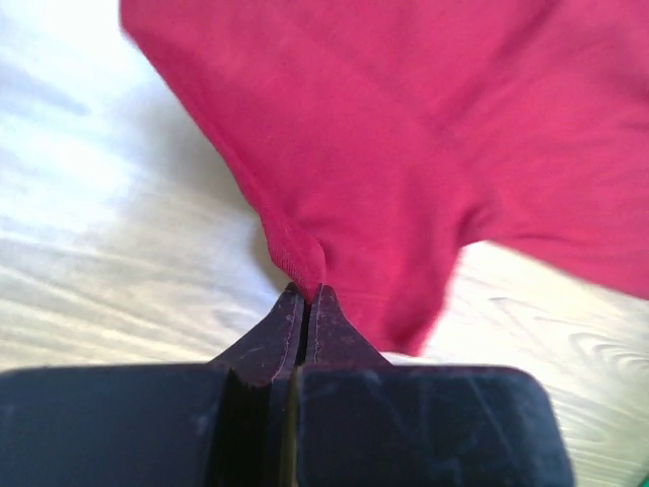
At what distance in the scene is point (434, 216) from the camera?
8.96 inches

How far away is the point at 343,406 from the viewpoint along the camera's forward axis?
1.25 inches

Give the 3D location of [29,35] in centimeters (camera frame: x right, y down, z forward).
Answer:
(-11.3, -8.1, 14.9)

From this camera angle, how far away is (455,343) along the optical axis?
0.274m

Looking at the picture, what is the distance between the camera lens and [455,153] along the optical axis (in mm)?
221

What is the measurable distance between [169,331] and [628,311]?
347 mm

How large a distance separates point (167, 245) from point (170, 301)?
0.031 metres

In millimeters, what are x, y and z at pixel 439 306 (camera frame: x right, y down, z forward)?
(69, 36, 245)

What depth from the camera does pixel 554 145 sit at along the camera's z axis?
239 millimetres

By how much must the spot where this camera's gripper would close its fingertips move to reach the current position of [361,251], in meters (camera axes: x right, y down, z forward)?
(0.025, -0.015, 0.074)

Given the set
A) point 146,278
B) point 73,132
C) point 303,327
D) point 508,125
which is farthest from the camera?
point 508,125

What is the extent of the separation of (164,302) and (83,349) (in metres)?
0.046

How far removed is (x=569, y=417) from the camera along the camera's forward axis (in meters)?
0.350

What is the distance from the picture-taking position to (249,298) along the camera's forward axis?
0.216m

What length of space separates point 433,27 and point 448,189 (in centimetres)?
8.3

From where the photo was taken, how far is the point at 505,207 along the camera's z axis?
0.795 feet

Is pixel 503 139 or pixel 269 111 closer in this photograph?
pixel 269 111

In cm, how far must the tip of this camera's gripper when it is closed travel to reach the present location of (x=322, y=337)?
5.7

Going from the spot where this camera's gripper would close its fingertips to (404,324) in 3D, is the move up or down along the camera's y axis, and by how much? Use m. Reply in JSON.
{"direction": "down", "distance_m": 0.030}

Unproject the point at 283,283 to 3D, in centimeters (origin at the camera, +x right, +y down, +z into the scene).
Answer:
(-2.4, 1.9, 21.9)

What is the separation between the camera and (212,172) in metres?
0.187

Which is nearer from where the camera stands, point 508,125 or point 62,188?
point 62,188

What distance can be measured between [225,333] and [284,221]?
0.072m

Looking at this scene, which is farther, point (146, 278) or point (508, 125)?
point (508, 125)

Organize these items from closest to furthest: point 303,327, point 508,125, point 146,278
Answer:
1. point 303,327
2. point 146,278
3. point 508,125

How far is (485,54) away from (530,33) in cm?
2.9

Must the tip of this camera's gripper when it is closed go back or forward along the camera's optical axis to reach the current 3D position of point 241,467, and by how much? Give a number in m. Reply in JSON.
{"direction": "back", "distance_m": 0.104}
